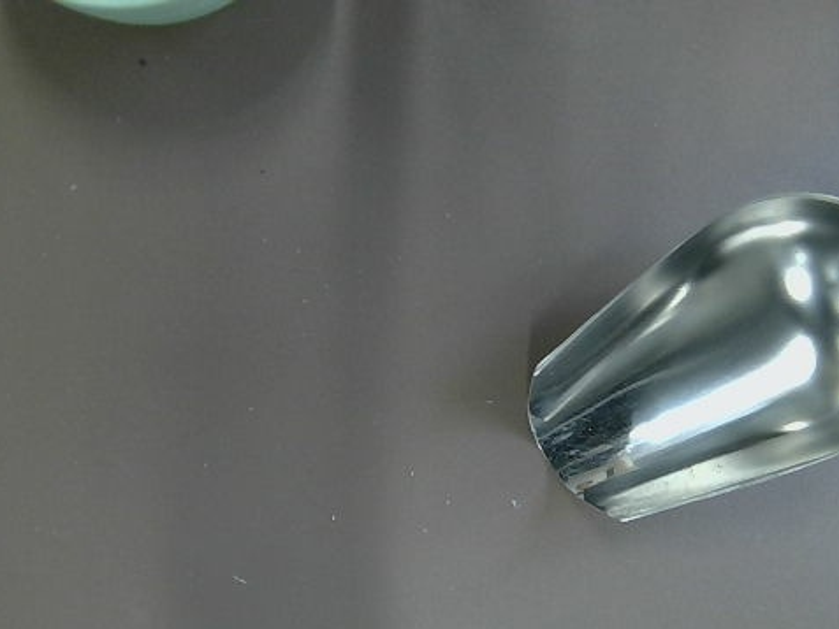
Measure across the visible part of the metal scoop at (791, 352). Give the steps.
Actual size ≈ 10.1 cm
Edge pixels: (745, 207), (826, 460)
Apparent size = √((826 − 745)² + (460 − 207)²) = 266 px
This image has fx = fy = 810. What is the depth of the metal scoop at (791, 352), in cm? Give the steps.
Depth = focal length × actual size ÷ apparent size = 810 × 10.1 ÷ 266 = 30.8 cm
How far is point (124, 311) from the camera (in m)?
0.335
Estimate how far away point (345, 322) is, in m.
0.334
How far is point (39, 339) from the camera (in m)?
0.336
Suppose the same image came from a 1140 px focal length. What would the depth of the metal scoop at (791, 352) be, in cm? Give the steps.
Depth = focal length × actual size ÷ apparent size = 1140 × 10.1 ÷ 266 = 43.3 cm
